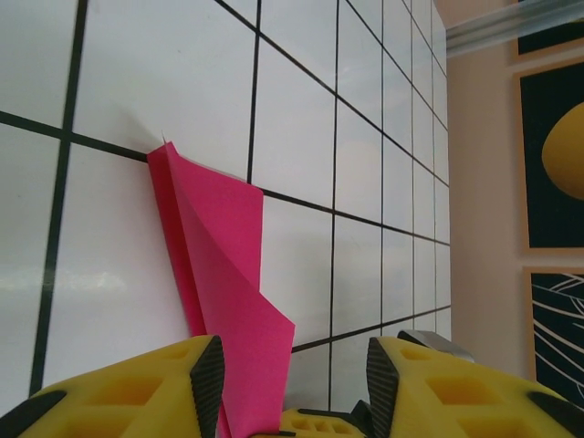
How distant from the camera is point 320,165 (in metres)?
0.279

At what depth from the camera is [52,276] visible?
0.419 feet

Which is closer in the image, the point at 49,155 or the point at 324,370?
the point at 49,155

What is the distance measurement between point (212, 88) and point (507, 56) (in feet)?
2.238

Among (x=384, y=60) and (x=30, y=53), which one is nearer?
(x=30, y=53)

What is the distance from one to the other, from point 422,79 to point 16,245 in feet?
1.747

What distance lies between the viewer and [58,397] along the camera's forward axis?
0.063m

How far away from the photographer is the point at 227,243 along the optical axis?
195 mm

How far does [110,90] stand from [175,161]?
38mm

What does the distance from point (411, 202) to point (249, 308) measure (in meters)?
0.345

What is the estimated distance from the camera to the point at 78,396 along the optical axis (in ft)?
0.208

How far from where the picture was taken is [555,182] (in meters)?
0.590

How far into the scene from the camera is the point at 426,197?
0.509 meters

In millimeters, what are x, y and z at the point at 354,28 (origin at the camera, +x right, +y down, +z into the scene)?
(61, -183, 341)

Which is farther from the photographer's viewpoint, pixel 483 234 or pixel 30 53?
pixel 483 234

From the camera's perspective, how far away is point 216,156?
19.3cm

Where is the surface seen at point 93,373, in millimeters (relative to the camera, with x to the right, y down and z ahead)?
(-39, 30, 71)
